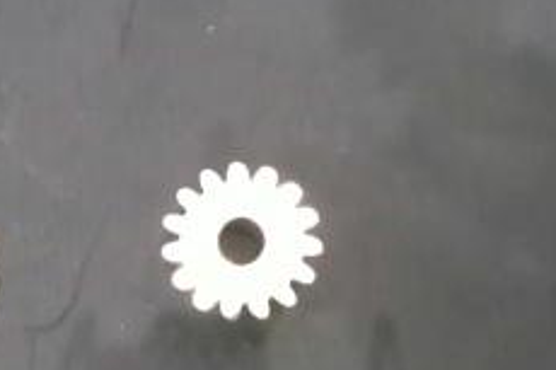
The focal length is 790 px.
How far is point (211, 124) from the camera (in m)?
0.28
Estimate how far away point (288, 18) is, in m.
0.28
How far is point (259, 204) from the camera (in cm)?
24.7
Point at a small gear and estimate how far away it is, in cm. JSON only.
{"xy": [247, 209], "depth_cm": 24.7}
